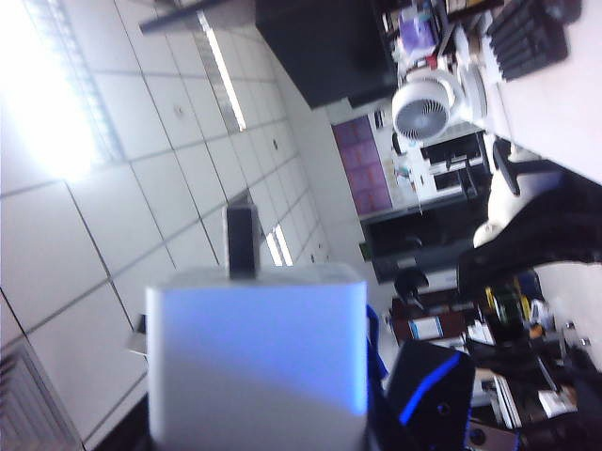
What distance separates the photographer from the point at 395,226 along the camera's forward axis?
21.904 feet

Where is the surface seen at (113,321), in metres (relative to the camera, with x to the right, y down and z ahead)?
(-1.160, 0.587, 2.583)

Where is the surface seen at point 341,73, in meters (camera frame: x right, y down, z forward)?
(0.118, -0.504, 1.435)

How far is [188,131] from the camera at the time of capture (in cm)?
391.0

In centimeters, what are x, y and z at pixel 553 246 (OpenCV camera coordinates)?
(99.8, 9.1, 173.7)

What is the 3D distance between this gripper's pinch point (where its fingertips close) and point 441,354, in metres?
0.115

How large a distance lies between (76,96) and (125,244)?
3.230 feet

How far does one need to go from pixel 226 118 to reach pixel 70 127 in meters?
2.203

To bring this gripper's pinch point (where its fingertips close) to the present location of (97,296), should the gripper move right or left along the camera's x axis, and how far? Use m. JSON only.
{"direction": "left", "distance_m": 1.216}

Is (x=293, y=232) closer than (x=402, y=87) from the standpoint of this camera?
No

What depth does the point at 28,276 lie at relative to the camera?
2.149 m

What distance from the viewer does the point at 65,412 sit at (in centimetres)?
220.0

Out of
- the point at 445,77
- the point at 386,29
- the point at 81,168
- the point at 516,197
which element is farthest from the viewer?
the point at 81,168

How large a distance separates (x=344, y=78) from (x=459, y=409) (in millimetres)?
1406

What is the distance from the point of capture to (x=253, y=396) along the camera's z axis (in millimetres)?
87

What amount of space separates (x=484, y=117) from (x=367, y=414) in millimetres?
1641

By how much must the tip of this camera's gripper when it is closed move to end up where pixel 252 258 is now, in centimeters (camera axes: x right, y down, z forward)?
(-0.4, -2.9, 0.3)

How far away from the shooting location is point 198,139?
4.010 m

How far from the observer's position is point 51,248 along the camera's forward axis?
2300 millimetres

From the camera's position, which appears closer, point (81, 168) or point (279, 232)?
point (81, 168)

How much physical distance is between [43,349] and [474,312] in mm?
5249

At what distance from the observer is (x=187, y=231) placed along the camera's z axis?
138.08 inches

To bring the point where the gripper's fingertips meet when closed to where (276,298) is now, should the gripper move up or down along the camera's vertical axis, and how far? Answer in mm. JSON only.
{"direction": "up", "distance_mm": 22}

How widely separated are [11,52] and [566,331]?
4941 millimetres

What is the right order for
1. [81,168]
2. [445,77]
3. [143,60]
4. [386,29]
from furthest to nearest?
[143,60] > [81,168] > [445,77] > [386,29]

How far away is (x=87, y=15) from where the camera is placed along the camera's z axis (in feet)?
9.815

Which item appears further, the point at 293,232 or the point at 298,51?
the point at 293,232
